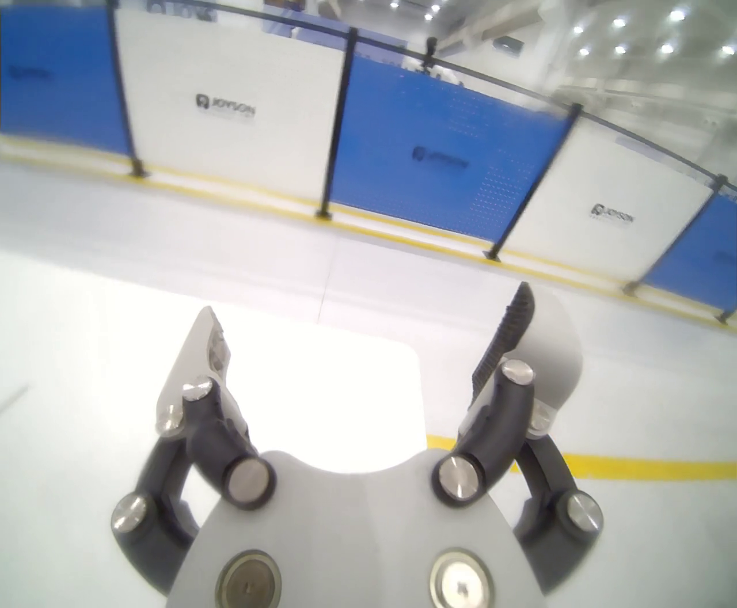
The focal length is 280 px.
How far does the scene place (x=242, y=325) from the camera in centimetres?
46.7

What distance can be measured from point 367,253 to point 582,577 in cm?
176.0

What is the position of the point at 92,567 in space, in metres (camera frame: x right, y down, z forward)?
(-0.247, 0.251, 0.220)

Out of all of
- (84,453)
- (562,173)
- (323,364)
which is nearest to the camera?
(84,453)

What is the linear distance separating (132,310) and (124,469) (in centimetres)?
26.1

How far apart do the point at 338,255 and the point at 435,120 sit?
109.0 cm

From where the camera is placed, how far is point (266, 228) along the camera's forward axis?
1.888 meters

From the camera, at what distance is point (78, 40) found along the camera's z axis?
151.0 centimetres

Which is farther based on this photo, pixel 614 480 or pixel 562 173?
pixel 562 173

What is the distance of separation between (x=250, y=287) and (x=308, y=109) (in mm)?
1223

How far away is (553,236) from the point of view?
226.0cm

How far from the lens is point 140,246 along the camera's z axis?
1536 millimetres

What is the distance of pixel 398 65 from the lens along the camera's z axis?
1597 mm

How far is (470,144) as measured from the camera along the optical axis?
1844 mm

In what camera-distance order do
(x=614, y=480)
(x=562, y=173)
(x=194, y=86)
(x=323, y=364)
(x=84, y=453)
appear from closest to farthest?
1. (x=84, y=453)
2. (x=323, y=364)
3. (x=614, y=480)
4. (x=194, y=86)
5. (x=562, y=173)

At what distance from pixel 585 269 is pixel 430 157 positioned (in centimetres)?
180.6

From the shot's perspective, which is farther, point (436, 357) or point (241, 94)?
point (241, 94)

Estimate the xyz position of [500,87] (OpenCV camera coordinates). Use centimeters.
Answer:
(88.4, -131.3, 167.3)

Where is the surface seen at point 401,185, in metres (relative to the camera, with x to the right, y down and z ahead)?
(0.296, -0.803, 2.034)

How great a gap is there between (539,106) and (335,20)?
1.403 meters

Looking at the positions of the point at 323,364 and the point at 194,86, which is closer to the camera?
the point at 323,364

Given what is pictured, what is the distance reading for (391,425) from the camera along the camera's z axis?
38.7 centimetres

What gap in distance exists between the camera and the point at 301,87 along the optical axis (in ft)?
5.515
